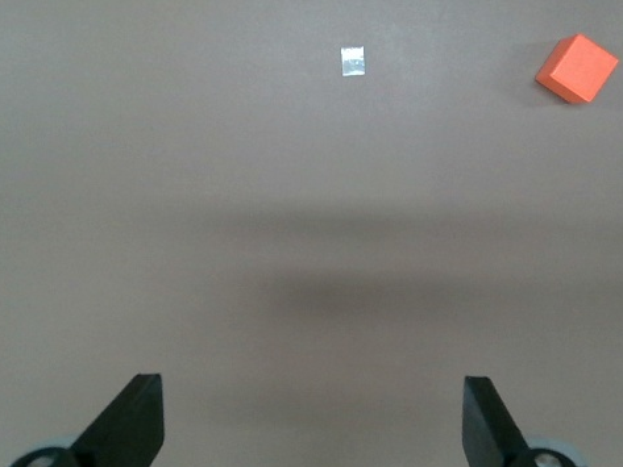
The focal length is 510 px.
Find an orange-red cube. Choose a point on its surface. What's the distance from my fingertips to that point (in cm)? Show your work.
Where the fingertips would meet: pixel (314, 387), depth: about 16.4 cm
Orange-red cube: pixel (577, 67), depth: about 49.6 cm
Ahead = object depth - fingertip depth = 49.6 - 16.4 = 33.2 cm
Right of the fingertips: about 23.6 cm
Down from the fingertips: about -18.7 cm
Distance = sqrt(ahead^2 + right^2 + down^2) = sqrt(33.2^2 + 23.6^2 + (-18.7)^2) = 44.8 cm
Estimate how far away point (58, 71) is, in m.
0.564
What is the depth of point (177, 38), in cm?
55.3
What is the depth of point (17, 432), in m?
0.639
